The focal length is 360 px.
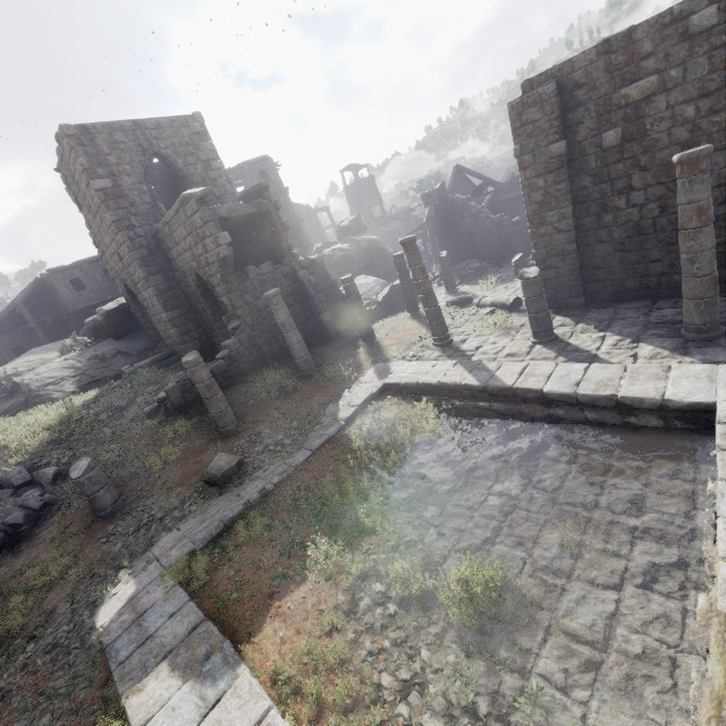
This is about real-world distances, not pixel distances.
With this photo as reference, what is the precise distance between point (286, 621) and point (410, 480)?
341 cm

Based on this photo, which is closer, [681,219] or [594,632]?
[594,632]

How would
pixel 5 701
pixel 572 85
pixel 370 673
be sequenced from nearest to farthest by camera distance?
pixel 370 673, pixel 5 701, pixel 572 85

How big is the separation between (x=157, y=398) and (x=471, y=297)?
1346 centimetres

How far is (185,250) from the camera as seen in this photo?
14.6 m

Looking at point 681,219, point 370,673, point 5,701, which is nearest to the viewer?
point 370,673

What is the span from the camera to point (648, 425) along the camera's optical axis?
6.76 m

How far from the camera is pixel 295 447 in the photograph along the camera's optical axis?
384 inches

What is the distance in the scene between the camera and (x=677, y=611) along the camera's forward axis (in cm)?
410

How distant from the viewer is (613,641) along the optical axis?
13.3ft

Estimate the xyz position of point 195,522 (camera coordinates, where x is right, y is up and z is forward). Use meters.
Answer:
(-3.73, -3.55, 8.09)

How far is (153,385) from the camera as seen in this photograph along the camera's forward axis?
579 inches

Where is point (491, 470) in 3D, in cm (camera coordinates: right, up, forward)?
(253, -211, 713)

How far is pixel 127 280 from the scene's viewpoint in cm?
1847

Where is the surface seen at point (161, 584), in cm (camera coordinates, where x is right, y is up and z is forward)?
(-372, -409, 670)

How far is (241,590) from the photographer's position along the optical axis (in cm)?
629

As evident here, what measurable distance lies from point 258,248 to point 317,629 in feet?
50.7

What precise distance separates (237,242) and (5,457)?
40.0 ft

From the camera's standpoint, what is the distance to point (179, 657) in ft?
16.7

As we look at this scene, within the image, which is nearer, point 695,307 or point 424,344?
point 695,307

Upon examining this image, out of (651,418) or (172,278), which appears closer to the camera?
(651,418)

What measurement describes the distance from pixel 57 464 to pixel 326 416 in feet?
28.1

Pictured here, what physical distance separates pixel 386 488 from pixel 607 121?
36.2ft
